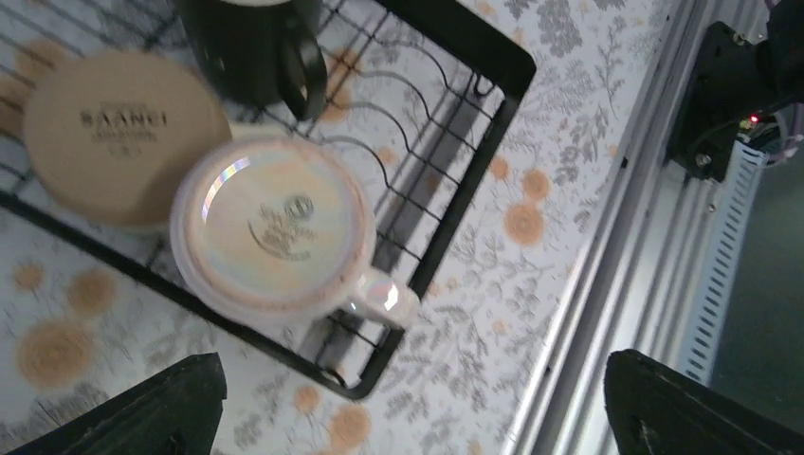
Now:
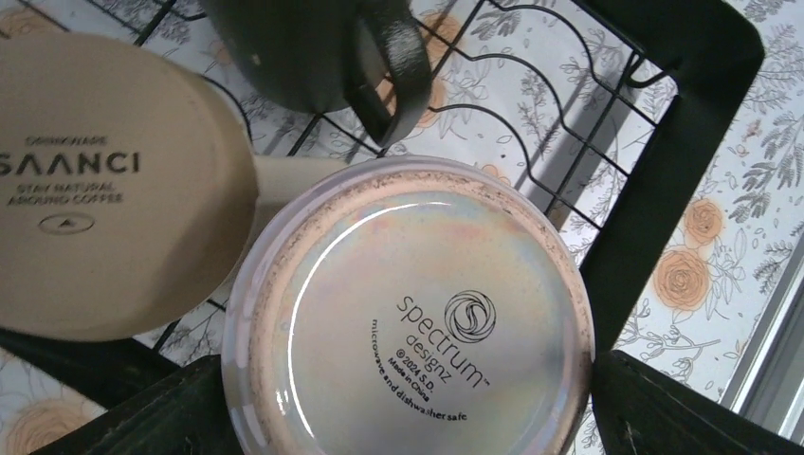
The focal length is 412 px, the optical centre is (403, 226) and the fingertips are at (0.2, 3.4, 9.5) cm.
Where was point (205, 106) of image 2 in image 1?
[204, 90]
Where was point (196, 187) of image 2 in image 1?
[198, 133]
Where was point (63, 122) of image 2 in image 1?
[121, 96]
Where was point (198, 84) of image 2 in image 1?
[198, 79]
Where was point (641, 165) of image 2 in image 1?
[482, 143]
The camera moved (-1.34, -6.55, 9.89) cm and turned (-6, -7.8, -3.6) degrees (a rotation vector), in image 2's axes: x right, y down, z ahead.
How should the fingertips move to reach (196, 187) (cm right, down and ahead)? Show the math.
Match in image 1: (198, 133)
Lens distortion: small
With the camera's turn undone = (198, 133) rotated by (6, 7.8, 3.6) degrees = (266, 82)
Parallax in y = 82 - 187 = -105 px
Pixels from centre = 82 - 226 = -144 px
Depth = (focal length * move down - pixels from centre * move ahead) / parallax = (412 * (-6.55) - (-144) * 9.89) / (-105) = (-2698.6 - (-1424.16)) / (-105) = -1274.44 / (-105) = 12.1 cm
Right of the camera = (x - centre x) * depth / focal length = (196 - 403) * 12.1 / 412 = -6.1 cm
Down from the camera = (y - centre y) * depth / focal length = (187 - 226) * 12.1 / 412 = -1.1 cm
From the fingertips = (right, down, depth) - fingertips = (-6.1, -1.1, 12.1) - (0.2, 3.4, 9.5) = (-6.3, -4.5, 2.6) cm
Would the fingertips close on that exact spot? no
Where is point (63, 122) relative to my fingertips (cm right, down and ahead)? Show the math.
Match in image 1: (121, 96)
Lens distortion: small
With the camera's turn undone = (121, 96) rotated by (6, 7.8, 3.6) degrees = (197, 44)
Parallax in x = 197 - 63 = 134 px
Pixels from centre = 197 - 403 = -206 px
Depth = (focal length * move right - pixels from centre * move ahead) / parallax = (412 * (-1.34) - (-206) * 9.89) / 134 = (-552.08 - (-2037.34)) / 134 = 1485.26 / 134 = 11.1 cm
Right of the camera = (x - centre x) * depth / focal length = (63 - 403) * 11.1 / 412 = -9.2 cm
Down from the camera = (y - centre y) * depth / focal length = (122 - 226) * 11.1 / 412 = -2.8 cm
From the fingertips = (right, down, depth) - fingertips = (-9.2, -2.8, 11.1) - (0.2, 3.4, 9.5) = (-9.4, -6.2, 1.6) cm
Would the fingertips close on that exact spot? no
